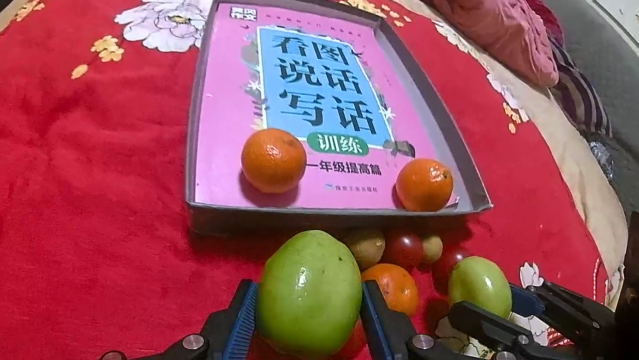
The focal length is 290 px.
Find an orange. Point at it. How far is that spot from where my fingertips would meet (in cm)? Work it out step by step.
Where the fingertips would meet: at (311, 288), depth ≈ 13.1 cm
Orange: at (271, 159), depth ≈ 15.4 cm
Forward = object depth - fingertip depth = 15.4 - 13.1 = 2.3 cm
Right of the fingertips ≈ -2.2 cm
Down from the fingertips ≈ -6.5 cm
Total distance = sqrt(forward^2 + right^2 + down^2) = sqrt(2.3^2 + (-2.2)^2 + (-6.5)^2) = 7.2 cm
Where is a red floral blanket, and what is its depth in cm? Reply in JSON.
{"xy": [72, 257], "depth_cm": 11.7}
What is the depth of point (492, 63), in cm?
54.5
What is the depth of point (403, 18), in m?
0.397
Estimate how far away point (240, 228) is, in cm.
15.6
